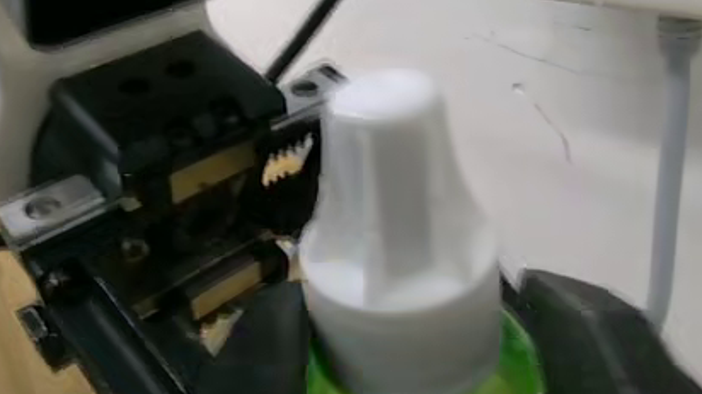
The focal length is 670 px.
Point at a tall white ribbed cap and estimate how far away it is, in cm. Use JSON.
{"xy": [399, 249], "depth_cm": 7.7}
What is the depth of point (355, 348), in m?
0.08
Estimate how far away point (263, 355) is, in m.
0.07
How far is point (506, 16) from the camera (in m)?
0.25
